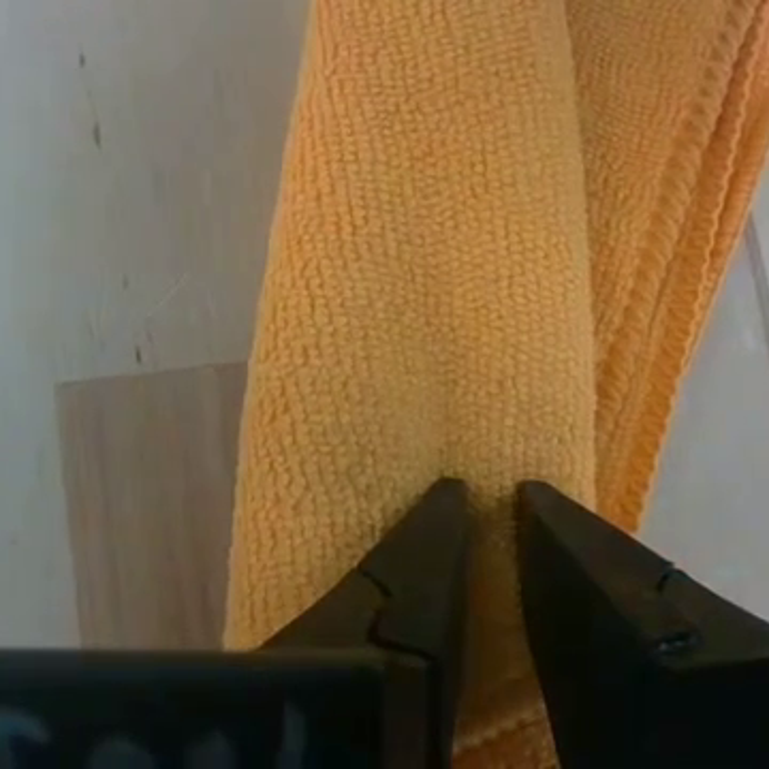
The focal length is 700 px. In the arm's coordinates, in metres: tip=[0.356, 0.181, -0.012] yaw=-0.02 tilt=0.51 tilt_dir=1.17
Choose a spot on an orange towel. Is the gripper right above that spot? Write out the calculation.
Orange towel: pixel (530, 135)
Spot straight below the gripper: (488, 506)
Error right in the picture ≈ 0.006 m
Error up in the picture ≈ 0.059 m
Picture right, in the arm's axes = (cos(yaw), sin(yaw)) = (cos(-0.02), sin(-0.02)) = (1.000, -0.020)
Picture up, in the arm's axes = (-sin(yaw), cos(yaw)) = (0.020, 1.000)
Move = error right × picture right + error up × picture up = 0.006 × (1.000, -0.020) + 0.059 × (0.020, 1.000) = (0.007, 0.059) m
New position = tip + move = (0.356, 0.181) + (0.007, 0.059) = (0.363, 0.240) m
Distance to move = √(0.007² + 0.059²) = 0.059 m
Lined up (within 0.02 m)? 0.059 ≥ 0.02, so no
